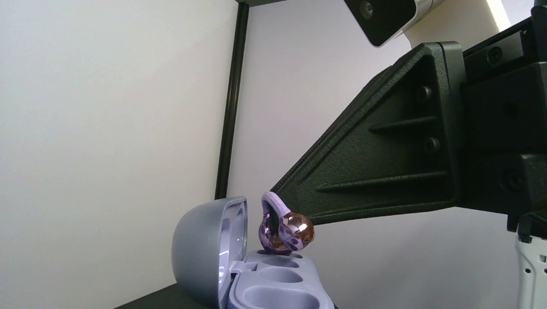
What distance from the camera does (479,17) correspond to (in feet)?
0.372

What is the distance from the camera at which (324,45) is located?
795 mm

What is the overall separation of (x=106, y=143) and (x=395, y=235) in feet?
2.312

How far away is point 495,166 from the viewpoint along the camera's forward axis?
3.59 inches

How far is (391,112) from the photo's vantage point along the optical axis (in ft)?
0.342

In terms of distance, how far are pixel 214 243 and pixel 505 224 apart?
0.729 metres

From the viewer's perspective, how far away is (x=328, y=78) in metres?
0.784

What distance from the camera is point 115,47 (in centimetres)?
60.5

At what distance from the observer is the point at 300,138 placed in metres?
0.814

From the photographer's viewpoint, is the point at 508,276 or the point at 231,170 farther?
the point at 231,170

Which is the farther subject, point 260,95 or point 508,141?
point 260,95

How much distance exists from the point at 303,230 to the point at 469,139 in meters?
0.068

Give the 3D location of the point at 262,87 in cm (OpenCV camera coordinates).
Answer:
(-4.3, -21.9, 89.0)

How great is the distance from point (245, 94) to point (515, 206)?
881mm

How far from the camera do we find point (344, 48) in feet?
2.512

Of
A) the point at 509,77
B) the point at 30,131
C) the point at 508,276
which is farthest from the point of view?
the point at 508,276

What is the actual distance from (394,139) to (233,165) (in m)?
0.853

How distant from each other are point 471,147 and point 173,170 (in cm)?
76.9

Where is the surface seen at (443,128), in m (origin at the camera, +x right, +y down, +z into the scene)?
(0.059, -0.010, 0.098)

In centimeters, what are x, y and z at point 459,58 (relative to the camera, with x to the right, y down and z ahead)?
(6.7, -3.6, 10.1)

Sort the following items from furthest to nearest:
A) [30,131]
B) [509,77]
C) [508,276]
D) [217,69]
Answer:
[217,69] > [508,276] > [30,131] > [509,77]

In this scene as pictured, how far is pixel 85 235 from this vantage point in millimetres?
600

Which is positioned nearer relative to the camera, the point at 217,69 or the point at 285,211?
the point at 285,211
